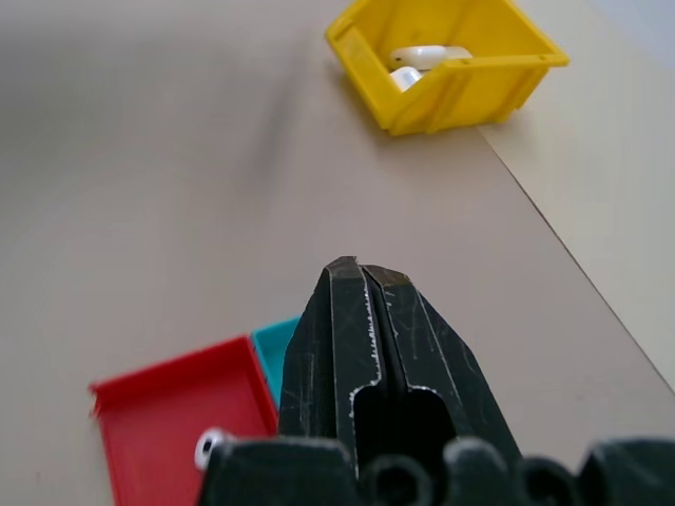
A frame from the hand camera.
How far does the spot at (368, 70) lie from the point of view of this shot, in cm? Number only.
32.2
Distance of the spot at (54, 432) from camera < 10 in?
yep
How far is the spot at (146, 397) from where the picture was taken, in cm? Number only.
19.7
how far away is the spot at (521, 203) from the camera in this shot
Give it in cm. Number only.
34.2
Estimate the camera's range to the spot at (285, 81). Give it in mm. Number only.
350
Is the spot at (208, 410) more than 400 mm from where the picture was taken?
nope
